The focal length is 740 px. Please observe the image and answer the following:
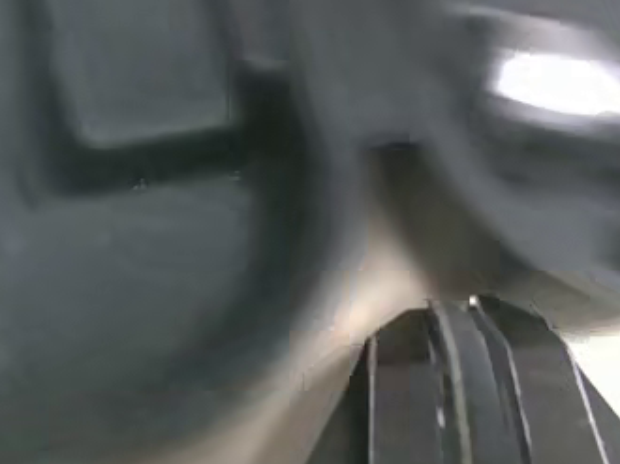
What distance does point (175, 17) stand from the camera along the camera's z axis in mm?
114

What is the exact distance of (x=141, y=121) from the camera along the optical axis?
0.352 feet

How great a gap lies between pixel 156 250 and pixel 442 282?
0.135 feet

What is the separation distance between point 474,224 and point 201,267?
0.039 m

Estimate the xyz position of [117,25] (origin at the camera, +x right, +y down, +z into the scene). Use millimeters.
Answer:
(-28, -30, 113)

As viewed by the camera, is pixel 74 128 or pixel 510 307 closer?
pixel 510 307

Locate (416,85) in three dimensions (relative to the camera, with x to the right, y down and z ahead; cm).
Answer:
(1.5, -2.1, 10.4)

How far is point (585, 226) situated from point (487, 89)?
2.4cm

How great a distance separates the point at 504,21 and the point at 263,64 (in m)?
0.039

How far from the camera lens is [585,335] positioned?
0.109m

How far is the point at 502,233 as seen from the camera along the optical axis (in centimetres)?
9.4

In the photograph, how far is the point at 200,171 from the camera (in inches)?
4.38

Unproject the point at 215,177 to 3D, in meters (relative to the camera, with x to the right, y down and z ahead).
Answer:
(-0.014, -0.008, 0.112)

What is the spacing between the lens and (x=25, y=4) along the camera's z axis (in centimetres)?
11.6

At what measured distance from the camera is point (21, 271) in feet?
0.345

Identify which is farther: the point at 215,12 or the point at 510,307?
the point at 215,12

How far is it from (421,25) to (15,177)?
62 millimetres

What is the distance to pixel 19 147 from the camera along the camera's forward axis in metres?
0.110

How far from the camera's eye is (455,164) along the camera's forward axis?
99 millimetres
